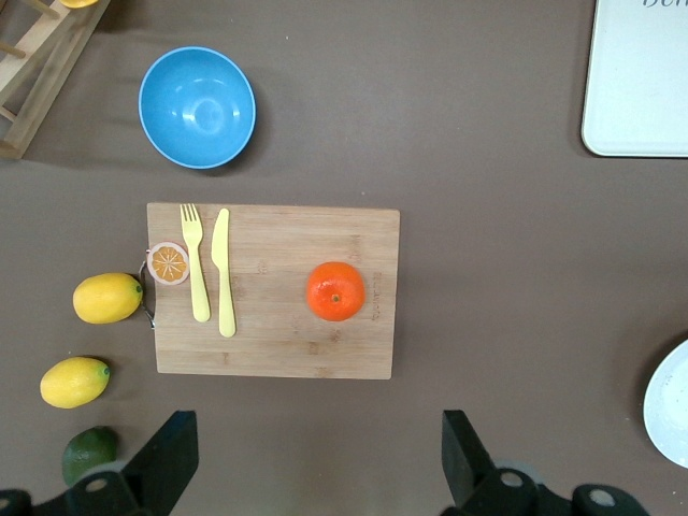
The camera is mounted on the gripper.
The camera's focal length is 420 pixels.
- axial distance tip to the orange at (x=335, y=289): 336 mm
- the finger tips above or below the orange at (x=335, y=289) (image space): below
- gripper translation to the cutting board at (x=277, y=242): left 82 mm, up 55 mm, forward 389 mm
